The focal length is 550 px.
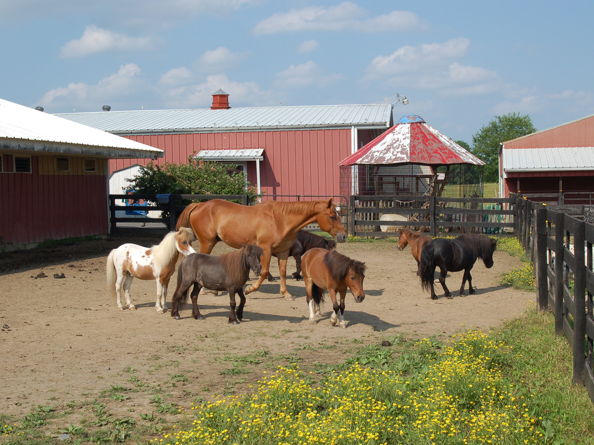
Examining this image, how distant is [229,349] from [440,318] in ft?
10.5

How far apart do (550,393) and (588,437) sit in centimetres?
73

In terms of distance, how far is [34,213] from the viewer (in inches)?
566

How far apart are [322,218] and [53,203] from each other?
916 centimetres

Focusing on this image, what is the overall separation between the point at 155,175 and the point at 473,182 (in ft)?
85.4

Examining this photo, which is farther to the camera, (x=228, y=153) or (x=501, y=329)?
(x=228, y=153)

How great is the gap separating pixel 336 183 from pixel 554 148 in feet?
49.2

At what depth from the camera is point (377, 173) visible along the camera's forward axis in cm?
2166

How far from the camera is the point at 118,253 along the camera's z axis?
26.6ft

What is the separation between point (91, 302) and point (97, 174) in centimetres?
928

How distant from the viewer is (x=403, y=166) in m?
22.5

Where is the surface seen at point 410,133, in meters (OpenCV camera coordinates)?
(4.03, -3.19, 19.66)

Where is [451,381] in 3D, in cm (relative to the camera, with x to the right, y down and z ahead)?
(126, 129, 449)

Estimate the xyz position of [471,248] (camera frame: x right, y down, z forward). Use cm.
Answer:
(306, 46, 970)

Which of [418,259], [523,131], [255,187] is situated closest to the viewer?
[418,259]

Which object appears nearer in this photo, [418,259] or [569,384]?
[569,384]

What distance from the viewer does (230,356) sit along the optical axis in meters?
5.97

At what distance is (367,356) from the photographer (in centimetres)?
584

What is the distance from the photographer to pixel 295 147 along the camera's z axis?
23.2 meters

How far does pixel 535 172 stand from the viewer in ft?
88.1

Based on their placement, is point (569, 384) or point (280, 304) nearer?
point (569, 384)

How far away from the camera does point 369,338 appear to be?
266 inches

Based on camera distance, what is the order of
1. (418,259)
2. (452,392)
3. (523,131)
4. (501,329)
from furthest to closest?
1. (523,131)
2. (418,259)
3. (501,329)
4. (452,392)
